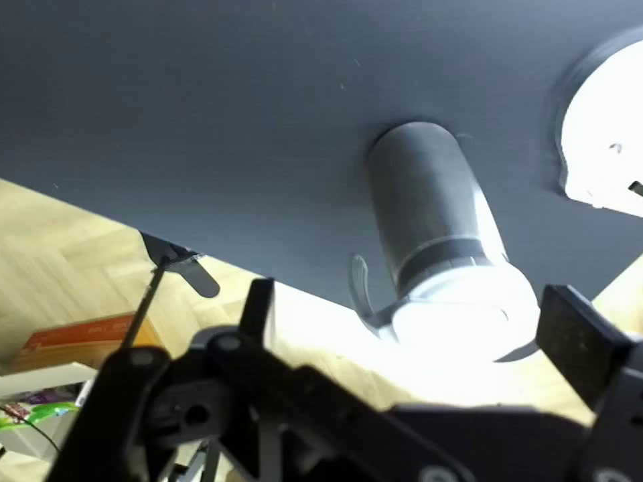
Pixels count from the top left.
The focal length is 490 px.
### How far is point (x=117, y=390) away from the lid at (x=468, y=314) (mm)? Digits only.
248

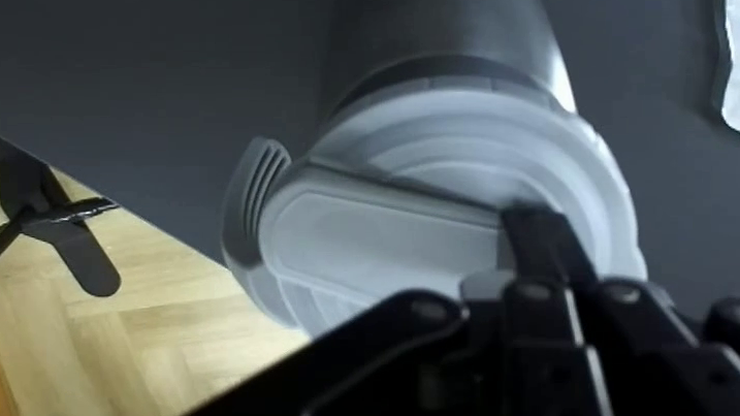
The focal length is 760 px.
### How far is the tripod leg at (x=13, y=205) away from point (x=480, y=76) (mm)? Digits only.
1241

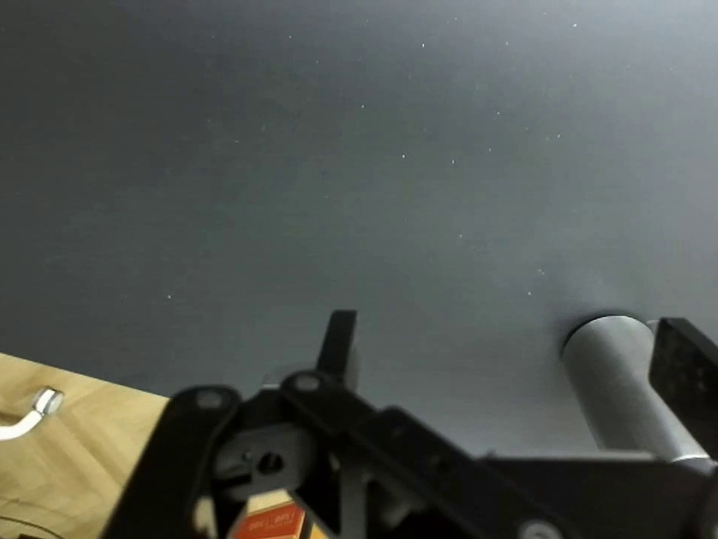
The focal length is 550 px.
### How far is point (x=7, y=181) away from the floor at (x=66, y=442) (mm)? Digits only.
1394

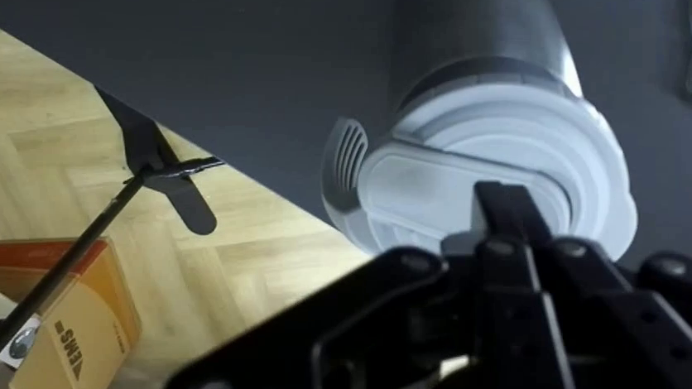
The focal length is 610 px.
### How far is point (x=653, y=50) away from the elongated panel at (x=433, y=187) (mm)? Digits only.
280

